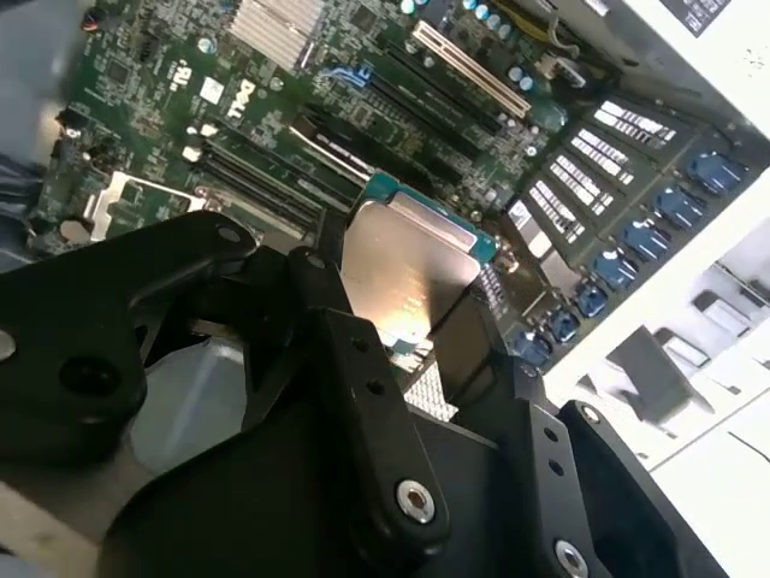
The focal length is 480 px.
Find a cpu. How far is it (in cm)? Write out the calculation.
Pixel: (409, 265)
Edge pixels: (344, 231), (456, 300)
Apparent span = sqrt((456 - 344)**2 + (300 - 231)**2) = 132 px
True span ~ 4.2 cm
Depth = focal length * true span / apparent span = 480 * 4.2 / 132 = 15.3 cm
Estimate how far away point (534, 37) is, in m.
0.278
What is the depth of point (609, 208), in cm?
24.7
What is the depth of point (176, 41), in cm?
29.0
